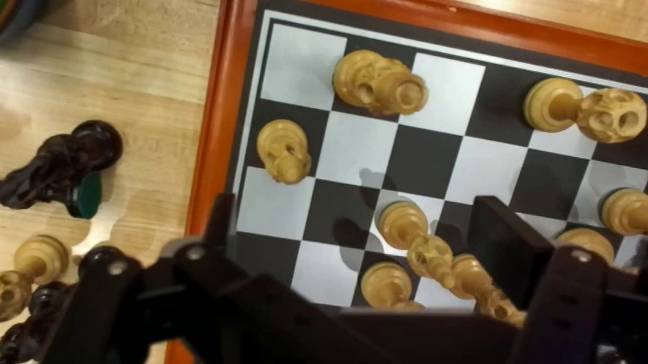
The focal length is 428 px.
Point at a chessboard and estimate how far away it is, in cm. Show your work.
Pixel: (356, 145)
Opposite edges: (204, 119), (608, 193)
Size in pixels = √((608 − 204)² + (193 − 119)²) = 411 px
True size ≈ 24.5 cm
Depth = focal length × true size ÷ size in pixels = 428 × 24.5 ÷ 411 = 25.5 cm
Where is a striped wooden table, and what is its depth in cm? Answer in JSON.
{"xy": [146, 76], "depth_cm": 25.2}
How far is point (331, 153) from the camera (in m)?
0.247
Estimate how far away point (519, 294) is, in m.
0.129
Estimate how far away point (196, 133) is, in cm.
26.1
